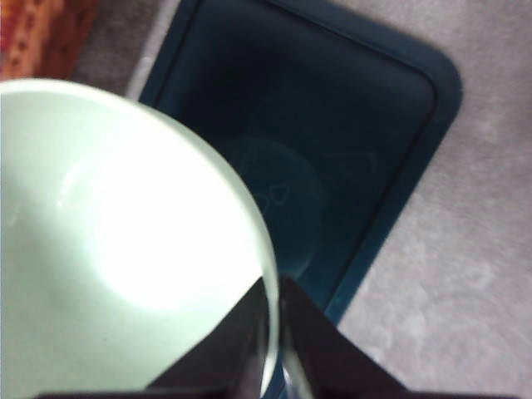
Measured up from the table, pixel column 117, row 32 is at 0.0 cm.
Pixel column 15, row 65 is 6.2 cm above the table.
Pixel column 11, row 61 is 6.3 cm above the table.
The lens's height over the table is 21.1 cm.
